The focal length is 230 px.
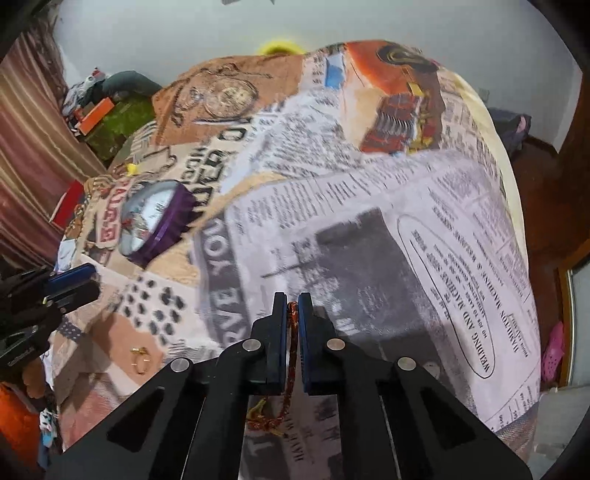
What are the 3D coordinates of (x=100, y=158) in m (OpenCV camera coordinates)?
(-1.487, -0.682, 1.262)

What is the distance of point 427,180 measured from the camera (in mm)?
169

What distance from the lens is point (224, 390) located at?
0.056 m

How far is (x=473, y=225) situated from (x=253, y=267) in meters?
0.172

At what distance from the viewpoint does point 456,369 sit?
91mm

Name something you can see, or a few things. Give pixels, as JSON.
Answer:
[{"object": "red-and-gold thread bracelet", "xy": [291, 369]}, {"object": "curtain", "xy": [33, 148]}]

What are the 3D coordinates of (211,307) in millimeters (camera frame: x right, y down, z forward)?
(-50, 42, 140)

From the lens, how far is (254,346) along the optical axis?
0.077 meters

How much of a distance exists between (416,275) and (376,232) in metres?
0.043

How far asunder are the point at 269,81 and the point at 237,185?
1.444ft

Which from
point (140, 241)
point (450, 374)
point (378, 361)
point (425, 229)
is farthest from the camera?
point (140, 241)

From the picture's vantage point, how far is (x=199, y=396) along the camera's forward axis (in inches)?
2.46

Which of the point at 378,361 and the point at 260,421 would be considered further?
the point at 260,421

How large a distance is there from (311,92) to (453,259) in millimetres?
311

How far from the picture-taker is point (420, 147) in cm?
22.4

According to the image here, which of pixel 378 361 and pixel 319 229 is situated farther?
pixel 319 229

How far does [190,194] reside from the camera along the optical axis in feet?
0.775

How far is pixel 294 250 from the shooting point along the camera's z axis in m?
0.157
